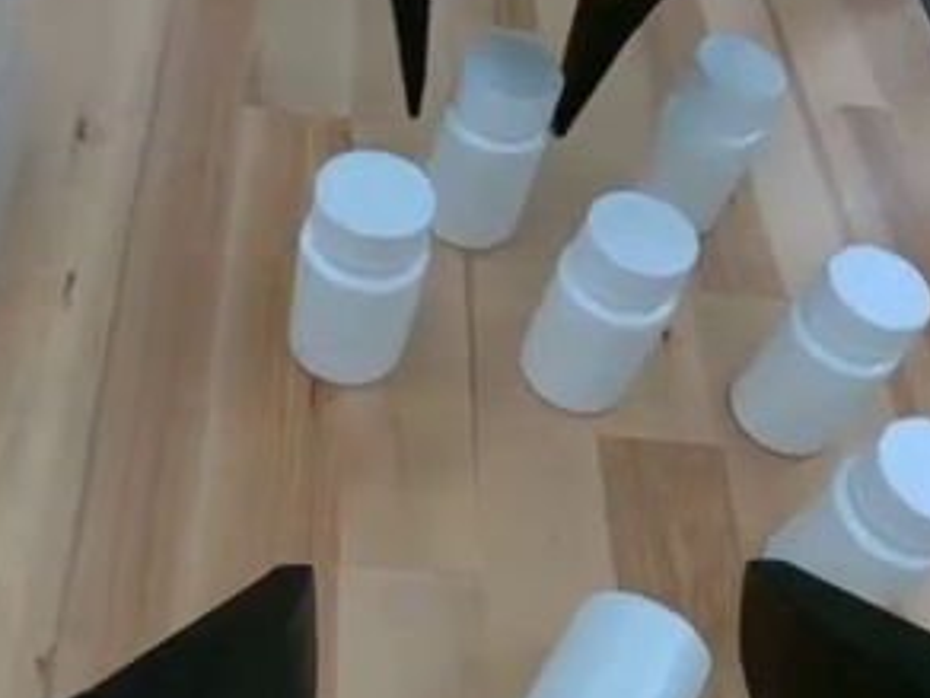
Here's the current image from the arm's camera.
the bottle seen at (625, 259) end-to-end length: 3.0 inches
the bottle seen at (625, 259) grip opening: 1.5 inches
